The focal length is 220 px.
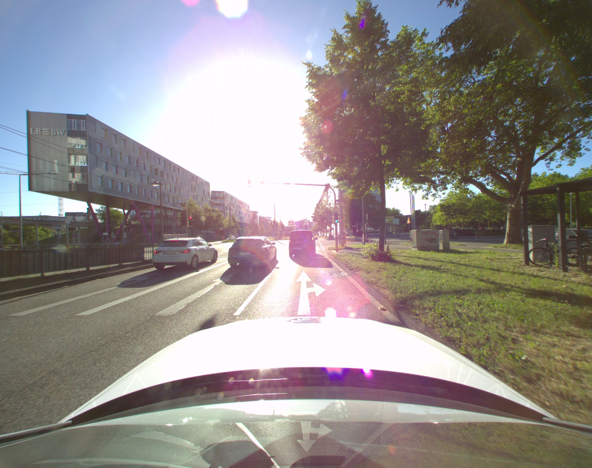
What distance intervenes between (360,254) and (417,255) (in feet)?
10.1

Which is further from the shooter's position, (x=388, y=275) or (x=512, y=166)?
(x=512, y=166)

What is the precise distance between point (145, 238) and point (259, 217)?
3948 cm

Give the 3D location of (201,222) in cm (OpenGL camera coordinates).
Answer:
(-2982, 298, -6704)

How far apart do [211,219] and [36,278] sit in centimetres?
7601

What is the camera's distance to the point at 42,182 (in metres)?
45.3

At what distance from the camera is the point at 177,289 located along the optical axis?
623cm

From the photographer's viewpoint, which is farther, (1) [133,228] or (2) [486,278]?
(1) [133,228]

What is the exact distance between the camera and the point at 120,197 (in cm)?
5488

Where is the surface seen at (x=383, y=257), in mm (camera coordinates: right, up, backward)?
(3980, -1155, -10599)

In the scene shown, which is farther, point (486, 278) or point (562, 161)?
point (562, 161)

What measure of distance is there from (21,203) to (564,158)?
54.6m

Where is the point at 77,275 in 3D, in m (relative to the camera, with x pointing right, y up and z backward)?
(-7.76, -1.46, -7.72)

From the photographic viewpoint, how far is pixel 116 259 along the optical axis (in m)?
9.57

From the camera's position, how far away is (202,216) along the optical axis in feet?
258

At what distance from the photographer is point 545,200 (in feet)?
114

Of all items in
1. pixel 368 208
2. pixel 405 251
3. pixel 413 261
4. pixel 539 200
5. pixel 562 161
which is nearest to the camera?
pixel 413 261

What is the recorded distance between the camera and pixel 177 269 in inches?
385

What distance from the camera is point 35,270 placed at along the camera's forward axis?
670 centimetres

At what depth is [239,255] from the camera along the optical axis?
9.34 meters

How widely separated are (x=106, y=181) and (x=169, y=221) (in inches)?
1141

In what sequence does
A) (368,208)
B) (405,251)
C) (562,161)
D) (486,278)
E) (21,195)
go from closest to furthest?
(486,278)
(405,251)
(562,161)
(21,195)
(368,208)

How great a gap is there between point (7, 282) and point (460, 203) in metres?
67.3
